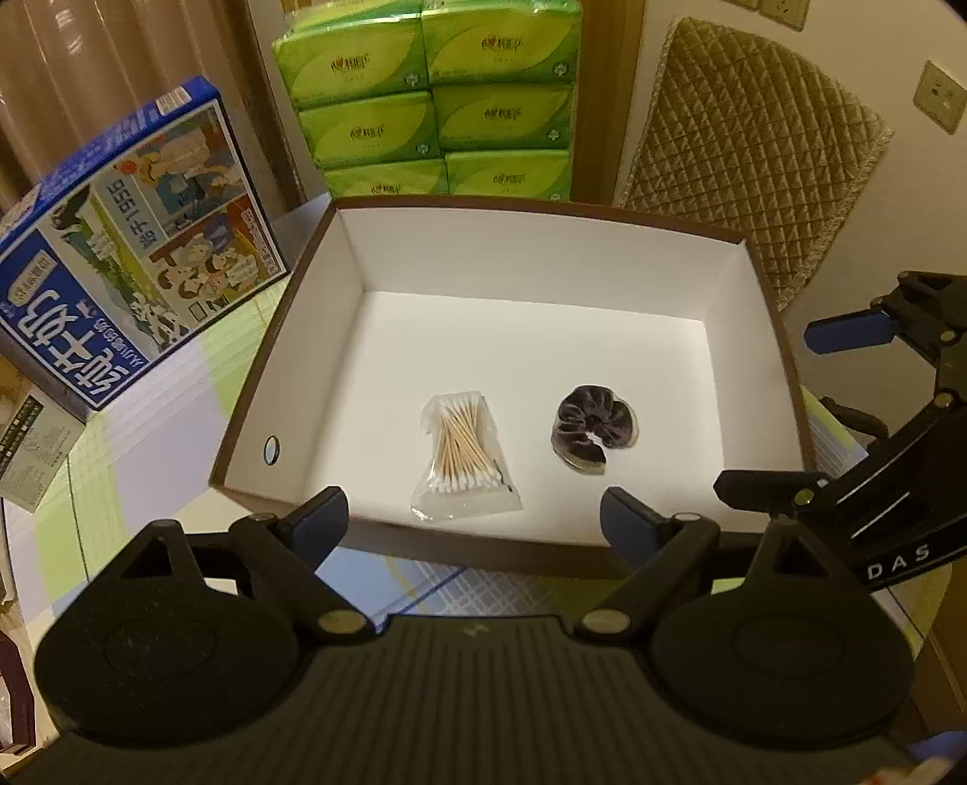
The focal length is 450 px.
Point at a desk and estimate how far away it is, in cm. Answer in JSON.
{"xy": [152, 435], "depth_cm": 35.5}
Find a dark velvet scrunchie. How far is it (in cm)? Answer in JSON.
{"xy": [590, 429], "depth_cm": 32.7}
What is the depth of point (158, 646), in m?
0.05
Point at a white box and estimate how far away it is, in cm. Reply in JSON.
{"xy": [756, 314], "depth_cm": 28.8}
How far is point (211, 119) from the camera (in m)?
0.26
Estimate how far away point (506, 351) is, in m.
0.38
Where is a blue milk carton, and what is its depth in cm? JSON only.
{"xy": [127, 254], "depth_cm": 29.8}
